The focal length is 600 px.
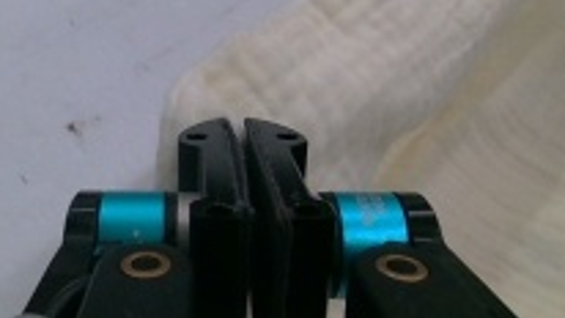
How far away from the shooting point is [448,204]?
22.1cm

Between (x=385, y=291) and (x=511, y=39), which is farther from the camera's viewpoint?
(x=511, y=39)

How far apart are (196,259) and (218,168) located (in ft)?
0.056

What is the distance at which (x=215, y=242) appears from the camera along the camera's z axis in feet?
0.267

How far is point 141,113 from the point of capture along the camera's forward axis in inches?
8.41

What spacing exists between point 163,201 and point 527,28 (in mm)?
262

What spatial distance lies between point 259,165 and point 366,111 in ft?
0.299

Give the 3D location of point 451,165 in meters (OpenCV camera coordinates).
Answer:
(0.060, 0.002, 0.233)

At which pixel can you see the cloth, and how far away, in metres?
[423, 20], 0.200 metres

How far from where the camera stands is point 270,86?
16.5 cm

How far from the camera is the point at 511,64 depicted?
0.922ft

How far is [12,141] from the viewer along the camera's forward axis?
7.58 inches

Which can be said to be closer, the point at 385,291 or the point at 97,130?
the point at 385,291

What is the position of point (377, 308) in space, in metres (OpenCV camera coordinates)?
(0.010, 0.016, 0.069)

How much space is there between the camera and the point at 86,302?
0.063 metres

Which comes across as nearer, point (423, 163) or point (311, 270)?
point (311, 270)

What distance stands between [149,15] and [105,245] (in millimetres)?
185

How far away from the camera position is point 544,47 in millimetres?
295
